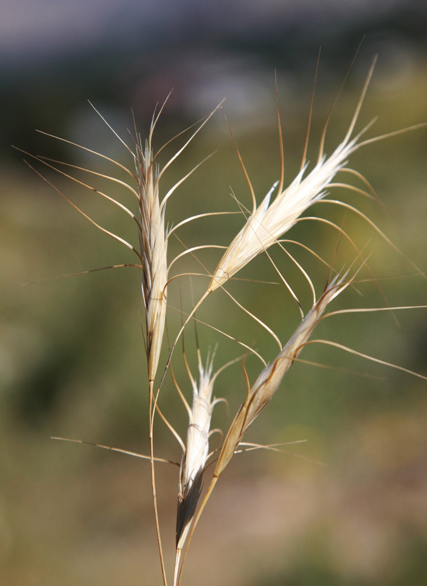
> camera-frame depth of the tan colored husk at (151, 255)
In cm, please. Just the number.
8.5
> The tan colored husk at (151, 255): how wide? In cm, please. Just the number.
0.4
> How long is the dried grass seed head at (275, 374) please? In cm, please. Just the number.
4.3
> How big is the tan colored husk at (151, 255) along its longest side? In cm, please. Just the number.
4.5
